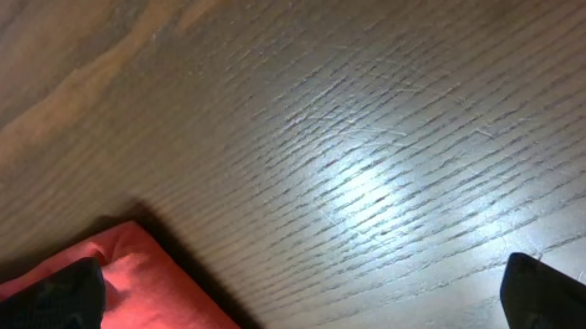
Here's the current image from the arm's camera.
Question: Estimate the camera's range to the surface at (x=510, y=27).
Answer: 5.3 in

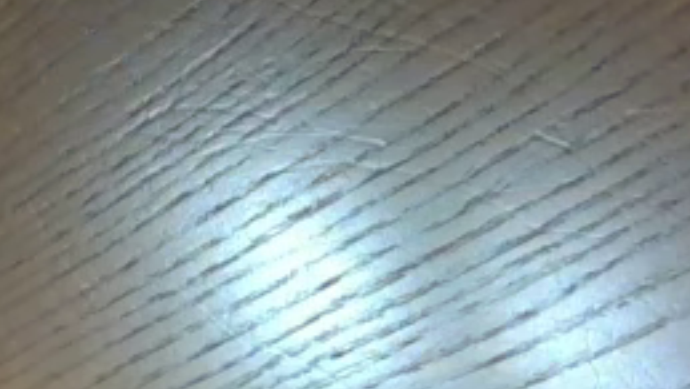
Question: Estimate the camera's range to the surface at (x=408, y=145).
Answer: 6.6 in

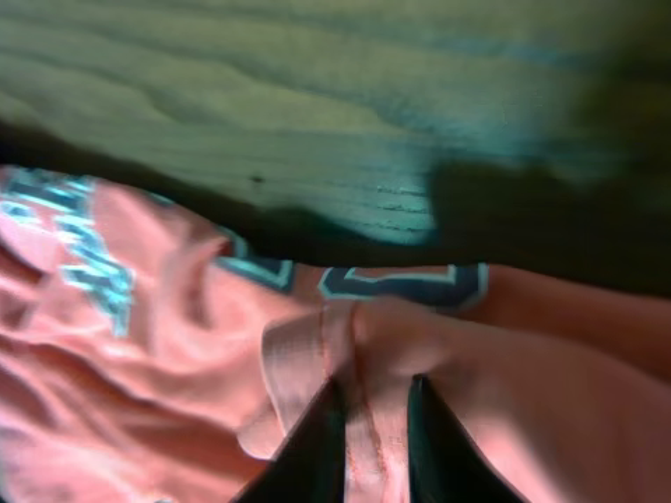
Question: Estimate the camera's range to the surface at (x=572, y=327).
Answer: 4.0 in

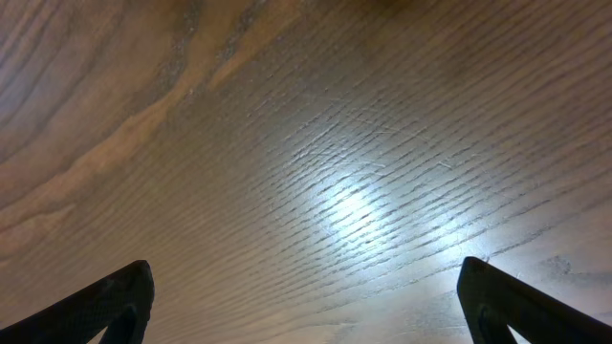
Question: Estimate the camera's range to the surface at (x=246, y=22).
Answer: 5.6 in

